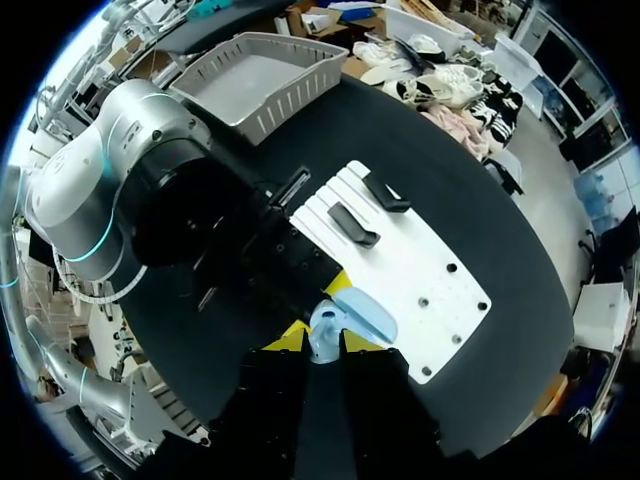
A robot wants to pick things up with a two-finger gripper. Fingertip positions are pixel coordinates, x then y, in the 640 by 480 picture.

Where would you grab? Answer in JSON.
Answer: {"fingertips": [[339, 241], [363, 217]]}

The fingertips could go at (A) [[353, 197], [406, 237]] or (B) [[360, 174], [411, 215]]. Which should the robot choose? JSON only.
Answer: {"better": "B", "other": "slips"}

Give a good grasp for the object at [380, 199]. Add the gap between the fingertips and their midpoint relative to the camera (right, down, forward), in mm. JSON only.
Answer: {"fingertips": [[372, 208], [394, 187]], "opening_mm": 43, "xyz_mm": [76, -69, 259]}

